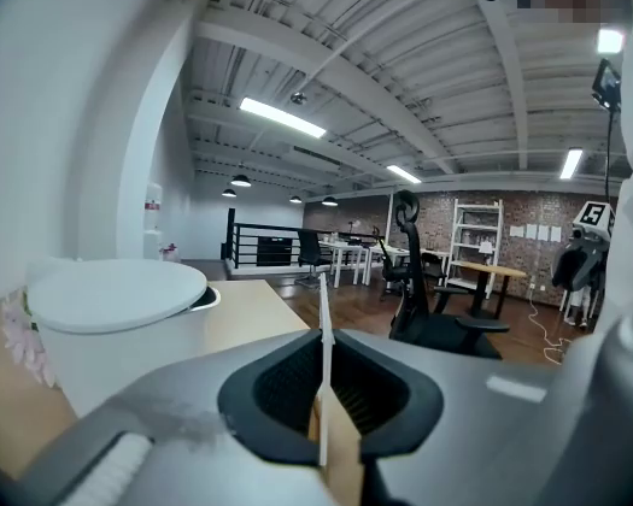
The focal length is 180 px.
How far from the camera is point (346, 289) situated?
2965 millimetres

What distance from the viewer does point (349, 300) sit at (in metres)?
2.536

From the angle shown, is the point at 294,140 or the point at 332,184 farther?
the point at 332,184

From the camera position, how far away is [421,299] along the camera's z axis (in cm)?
75.6

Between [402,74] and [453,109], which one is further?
[453,109]

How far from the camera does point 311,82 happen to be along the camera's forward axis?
173.0 centimetres

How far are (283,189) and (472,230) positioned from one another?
451.5 cm

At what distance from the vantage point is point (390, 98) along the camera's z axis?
1701 mm

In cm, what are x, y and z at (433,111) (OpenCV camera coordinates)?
(161.4, -190.0, 180.1)

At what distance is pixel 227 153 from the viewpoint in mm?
3538

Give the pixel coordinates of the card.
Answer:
(327, 368)

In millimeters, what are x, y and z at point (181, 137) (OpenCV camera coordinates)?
(-2218, -1831, 2217)

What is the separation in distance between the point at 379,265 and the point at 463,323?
3922mm

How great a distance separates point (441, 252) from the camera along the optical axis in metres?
3.519

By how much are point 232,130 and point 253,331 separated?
385.3cm

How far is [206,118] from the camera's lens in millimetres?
2161

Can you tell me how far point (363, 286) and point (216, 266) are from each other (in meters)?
2.747
